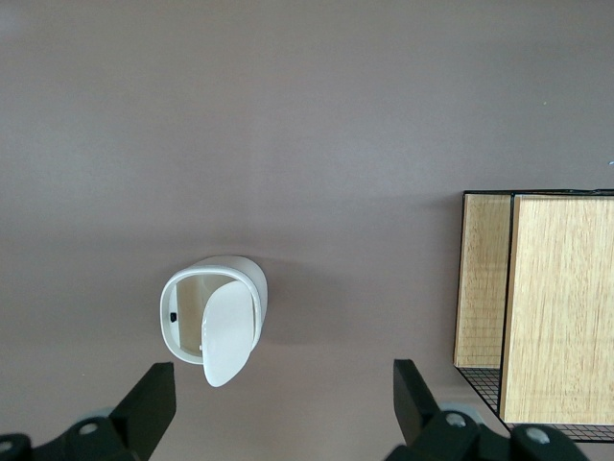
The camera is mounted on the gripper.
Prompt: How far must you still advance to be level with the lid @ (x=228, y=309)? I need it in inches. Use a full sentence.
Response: The gripper's remaining advance to be level with the lid @ (x=228, y=309) is 12.1 in.

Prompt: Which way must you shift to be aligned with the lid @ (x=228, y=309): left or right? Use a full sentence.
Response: To grasp the lid @ (x=228, y=309), the jaws have to slide left.

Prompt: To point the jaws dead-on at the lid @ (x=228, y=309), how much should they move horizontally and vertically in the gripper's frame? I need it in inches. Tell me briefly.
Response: It's 3.8 in left and 3.4 in down.

